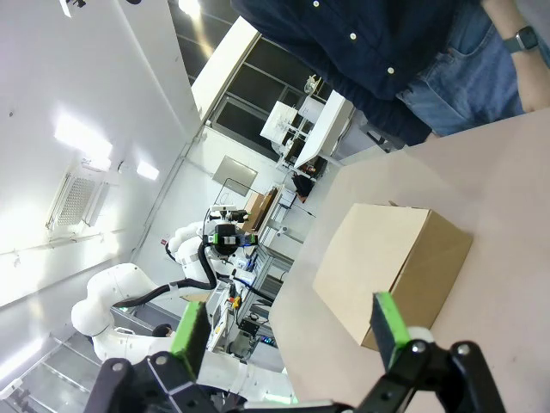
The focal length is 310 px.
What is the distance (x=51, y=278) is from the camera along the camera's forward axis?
8.588 ft

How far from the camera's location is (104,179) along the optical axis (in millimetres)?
3002

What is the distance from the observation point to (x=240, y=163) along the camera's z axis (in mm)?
6004

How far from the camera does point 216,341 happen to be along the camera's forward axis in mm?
2181

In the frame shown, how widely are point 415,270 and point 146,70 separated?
10.666 ft

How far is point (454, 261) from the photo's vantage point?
0.342 metres

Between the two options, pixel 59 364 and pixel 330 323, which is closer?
pixel 330 323

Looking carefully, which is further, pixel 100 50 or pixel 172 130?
pixel 172 130

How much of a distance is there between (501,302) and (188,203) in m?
5.845

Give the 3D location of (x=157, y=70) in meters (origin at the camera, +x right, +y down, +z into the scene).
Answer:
(-1.276, -1.560, 2.968)

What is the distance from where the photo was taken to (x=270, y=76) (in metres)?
6.187

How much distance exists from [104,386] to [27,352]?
12.844ft

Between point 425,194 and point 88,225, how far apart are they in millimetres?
3441

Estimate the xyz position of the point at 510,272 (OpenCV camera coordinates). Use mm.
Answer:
(256, 64, 262)

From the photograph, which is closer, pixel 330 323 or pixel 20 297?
pixel 330 323

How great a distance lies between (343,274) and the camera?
1.560 ft

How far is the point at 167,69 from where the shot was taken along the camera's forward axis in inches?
125.07

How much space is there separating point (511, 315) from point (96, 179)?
3.377 meters

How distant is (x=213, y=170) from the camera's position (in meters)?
5.894

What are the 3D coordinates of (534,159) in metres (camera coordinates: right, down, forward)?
(0.320, -0.066, 0.280)

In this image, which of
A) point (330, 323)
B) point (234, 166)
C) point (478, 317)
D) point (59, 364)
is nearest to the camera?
point (478, 317)

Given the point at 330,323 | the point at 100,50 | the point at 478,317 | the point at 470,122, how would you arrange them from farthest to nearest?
the point at 100,50 → the point at 330,323 → the point at 470,122 → the point at 478,317

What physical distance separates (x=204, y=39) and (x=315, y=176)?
379.1 cm
